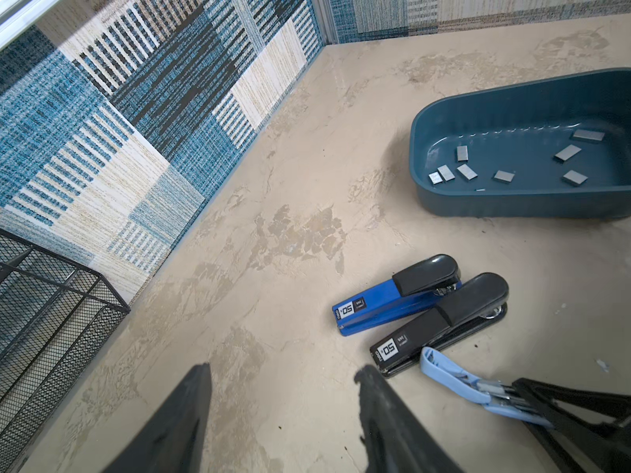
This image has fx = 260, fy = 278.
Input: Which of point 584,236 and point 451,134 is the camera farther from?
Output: Point 451,134
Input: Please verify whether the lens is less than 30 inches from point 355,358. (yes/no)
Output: Yes
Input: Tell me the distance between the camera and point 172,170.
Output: 20.3 inches
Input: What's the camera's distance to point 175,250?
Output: 21.2 inches
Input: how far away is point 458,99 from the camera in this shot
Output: 15.7 inches
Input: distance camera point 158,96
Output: 18.0 inches
